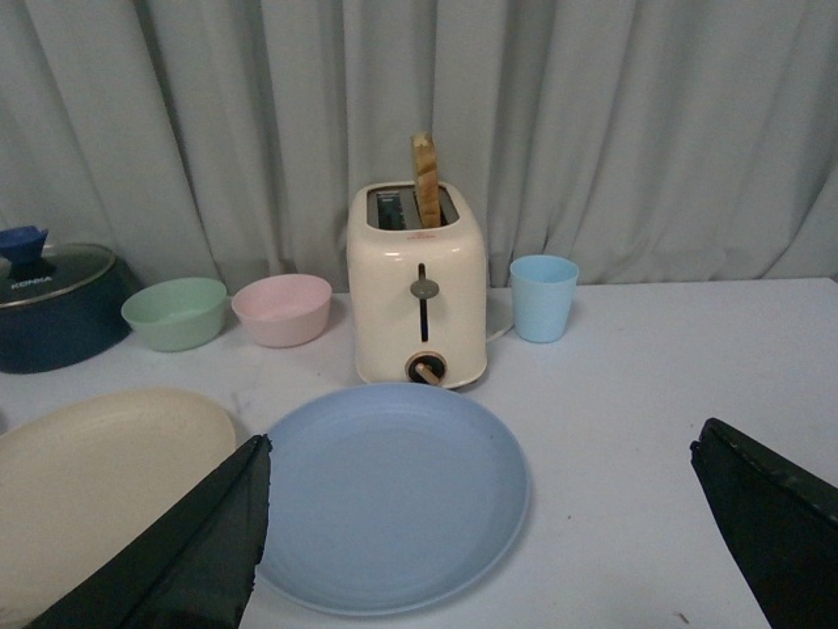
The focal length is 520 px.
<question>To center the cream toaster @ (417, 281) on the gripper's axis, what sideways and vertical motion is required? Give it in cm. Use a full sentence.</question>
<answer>Aligning the claw with the cream toaster @ (417, 281) in the tool frame takes 1.1cm to the left and 12.6cm down.</answer>
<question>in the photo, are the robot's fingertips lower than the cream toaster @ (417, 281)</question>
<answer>Yes.</answer>
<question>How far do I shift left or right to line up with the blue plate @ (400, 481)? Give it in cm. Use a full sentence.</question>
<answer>Lining my fingers up with the blue plate @ (400, 481) takes a sideways move of 2.5cm to the left.</answer>
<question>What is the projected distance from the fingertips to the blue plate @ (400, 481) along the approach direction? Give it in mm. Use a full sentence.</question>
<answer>Along where the gripper points, the separation between its tips and the blue plate @ (400, 481) is 230mm.</answer>
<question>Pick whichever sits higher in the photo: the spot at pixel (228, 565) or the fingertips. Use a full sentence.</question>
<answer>The fingertips are higher in the photo.</answer>
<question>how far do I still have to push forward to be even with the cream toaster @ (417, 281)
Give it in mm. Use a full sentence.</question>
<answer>The approach-axis offset between the TCP and the cream toaster @ (417, 281) is 330mm.</answer>
